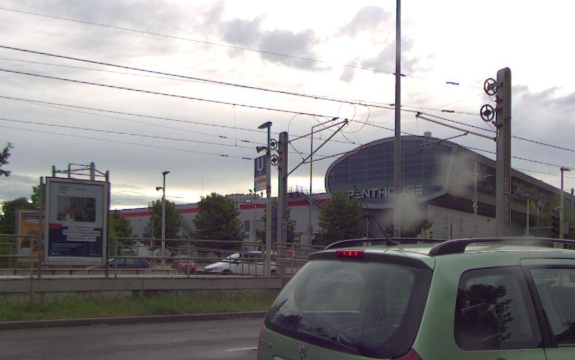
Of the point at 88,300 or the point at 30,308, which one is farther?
the point at 88,300

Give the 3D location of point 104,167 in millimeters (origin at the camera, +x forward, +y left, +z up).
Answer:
(49015, 15628, 935)

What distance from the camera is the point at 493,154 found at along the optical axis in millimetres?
18901

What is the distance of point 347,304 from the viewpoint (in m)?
2.42

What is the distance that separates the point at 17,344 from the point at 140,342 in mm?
1645

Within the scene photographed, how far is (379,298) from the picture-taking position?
245 centimetres

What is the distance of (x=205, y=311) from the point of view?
11.1m

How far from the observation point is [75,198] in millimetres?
12835

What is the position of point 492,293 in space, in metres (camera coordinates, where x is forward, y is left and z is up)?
(3.15, -1.18, -0.62)

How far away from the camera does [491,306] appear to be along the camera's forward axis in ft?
9.56

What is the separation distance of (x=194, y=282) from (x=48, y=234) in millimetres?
3522

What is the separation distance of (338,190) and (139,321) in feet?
212

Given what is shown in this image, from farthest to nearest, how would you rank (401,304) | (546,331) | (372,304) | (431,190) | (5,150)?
(431,190)
(5,150)
(546,331)
(401,304)
(372,304)

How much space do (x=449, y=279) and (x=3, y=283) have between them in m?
11.5

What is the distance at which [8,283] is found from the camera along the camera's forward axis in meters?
11.9

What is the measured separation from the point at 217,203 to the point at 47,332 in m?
70.4

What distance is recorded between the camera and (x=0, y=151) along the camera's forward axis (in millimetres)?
33747

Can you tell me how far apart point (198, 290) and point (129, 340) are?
5.65 meters

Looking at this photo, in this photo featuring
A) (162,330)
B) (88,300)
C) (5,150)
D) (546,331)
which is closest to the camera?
(546,331)

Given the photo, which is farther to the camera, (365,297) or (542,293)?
(542,293)

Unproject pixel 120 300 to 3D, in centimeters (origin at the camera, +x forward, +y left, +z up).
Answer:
(1142, 342, -238)

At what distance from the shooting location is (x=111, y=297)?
1232cm

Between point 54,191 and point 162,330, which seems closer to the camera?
point 162,330
